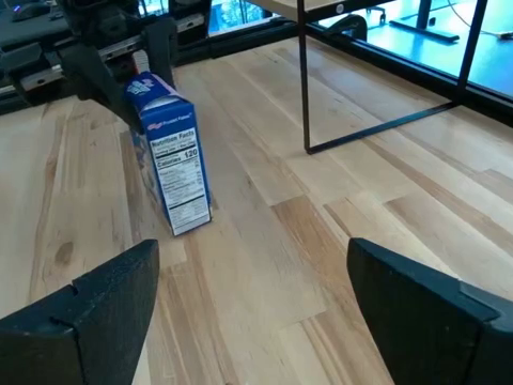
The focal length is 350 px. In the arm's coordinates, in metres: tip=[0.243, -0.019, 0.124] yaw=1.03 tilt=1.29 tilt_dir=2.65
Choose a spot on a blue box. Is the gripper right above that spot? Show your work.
Blue box: at (169, 145)
Where the gripper would land: below the image
Error right in the image ~ -0.060 m
Error up in the image ~ 0.155 m
Image right, in the arm's axes = (cos(yaw), sin(yaw)) = (cos(1.03), sin(1.03)) = (0.515, 0.857)
Image up, in the arm's axes = (-sin(yaw), cos(yaw)) = (-0.857, 0.515)
Move = error right * image right + error up * image up = -0.060 * (0.515, 0.857) + 0.155 * (-0.857, 0.515) = (-0.164, 0.028) m
New position = tip + move = (0.243, -0.019) + (-0.164, 0.028) = (0.079, 0.009) m
Length of the move = sqrt((-0.164)**2 + 0.028**2) = 0.166 m
Lined up (within 0.02 m)? 0.166 >= 0.02, so no
